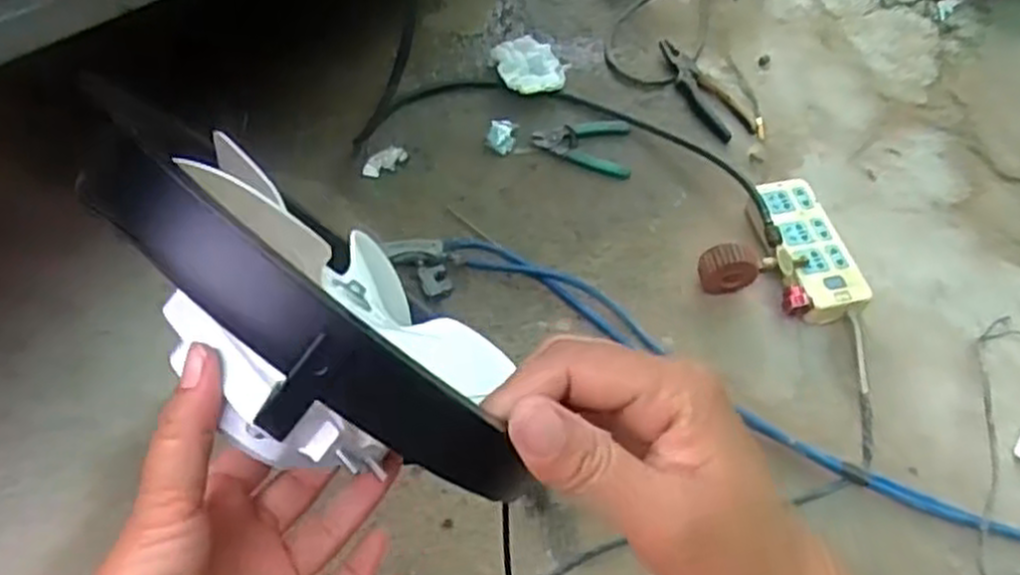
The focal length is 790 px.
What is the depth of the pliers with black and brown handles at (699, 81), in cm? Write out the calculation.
Edge pixels: (658, 42), (760, 134)
Actual span across the line of sight ~ 18.8 cm
Apparent span = sqrt((760 - 658)**2 + (134 - 42)**2) = 137 px
Distance = focal length * actual span / apparent span = 790 * 18.8 / 137 = 108.4 cm
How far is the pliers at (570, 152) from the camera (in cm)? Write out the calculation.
Edge pixels: (532, 134), (628, 133)
Actual span across the line of sight ~ 12.4 cm
Apparent span = sqrt((628 - 532)**2 + (134 - 133)**2) = 96 px
Distance = focal length * actual span / apparent span = 790 * 12.4 / 96 = 102.0 cm
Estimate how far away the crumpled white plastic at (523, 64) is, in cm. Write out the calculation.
Edge pixels: (496, 67), (566, 67)
Actual span across the line of sight ~ 9.5 cm
Apparent span = 566 - 496 = 70 px
Distance = focal length * actual span / apparent span = 790 * 9.5 / 70 = 107.2 cm
